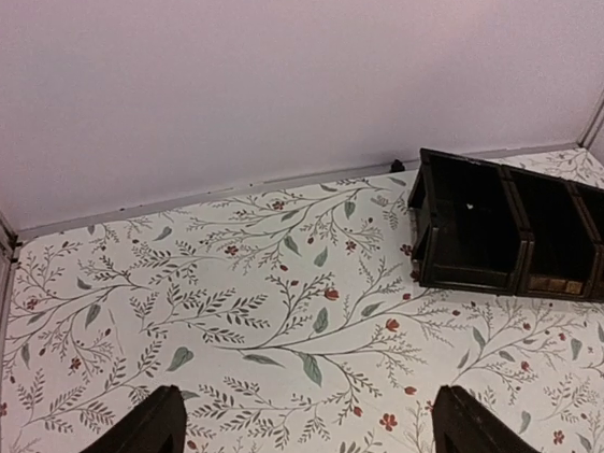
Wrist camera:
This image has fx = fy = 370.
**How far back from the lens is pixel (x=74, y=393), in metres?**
around 0.294 metres

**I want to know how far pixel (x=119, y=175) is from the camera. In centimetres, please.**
around 44.5 centimetres

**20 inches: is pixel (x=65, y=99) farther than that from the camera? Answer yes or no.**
no

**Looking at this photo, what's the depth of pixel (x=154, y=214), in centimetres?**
around 45.9 centimetres

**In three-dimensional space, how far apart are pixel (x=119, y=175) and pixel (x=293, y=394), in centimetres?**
around 34.8 centimetres

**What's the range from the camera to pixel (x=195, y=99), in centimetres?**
around 40.2 centimetres

